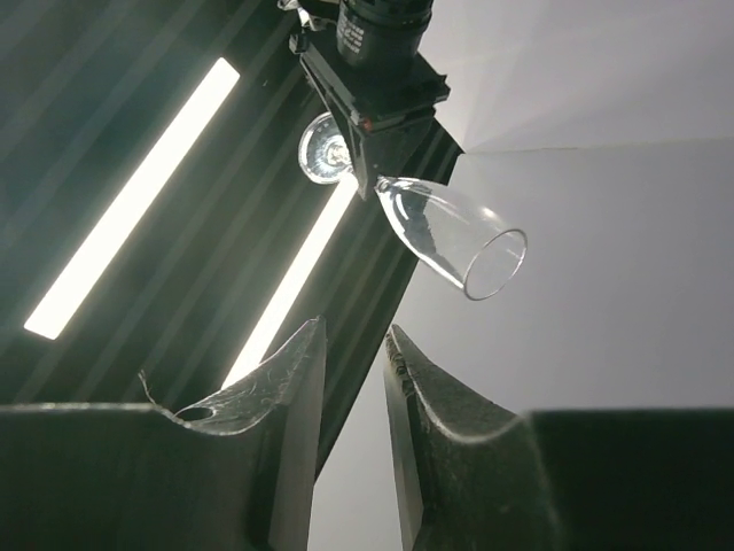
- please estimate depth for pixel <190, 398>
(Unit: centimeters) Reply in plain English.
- Somewhere near 174.7 centimetres.
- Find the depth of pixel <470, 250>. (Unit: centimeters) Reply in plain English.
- Roughly 26.9 centimetres from the viewpoint.
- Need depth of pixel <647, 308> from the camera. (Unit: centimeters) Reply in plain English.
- I'd estimate 61.2 centimetres.
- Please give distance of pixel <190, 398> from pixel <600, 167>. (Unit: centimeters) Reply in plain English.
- Around 159.4 centimetres.
